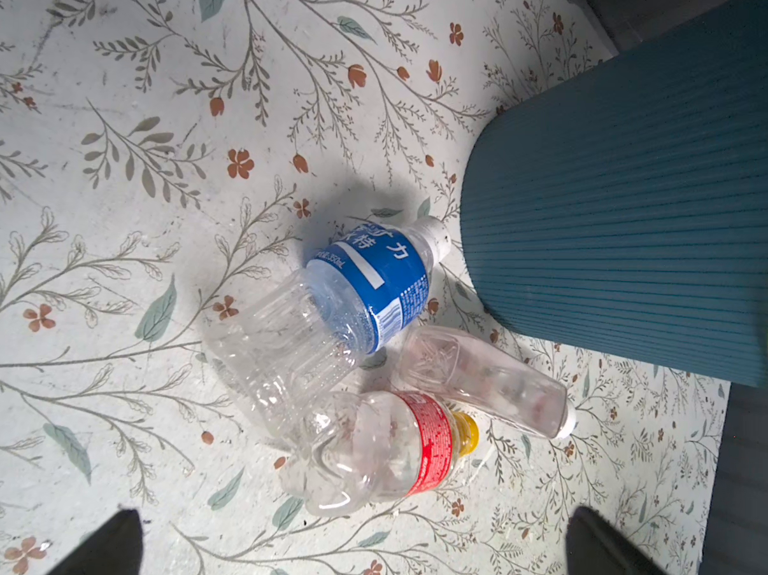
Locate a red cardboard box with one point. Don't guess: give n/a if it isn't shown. n/a
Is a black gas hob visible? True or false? False.
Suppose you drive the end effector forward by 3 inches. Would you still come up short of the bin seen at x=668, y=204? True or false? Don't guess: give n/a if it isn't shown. True.
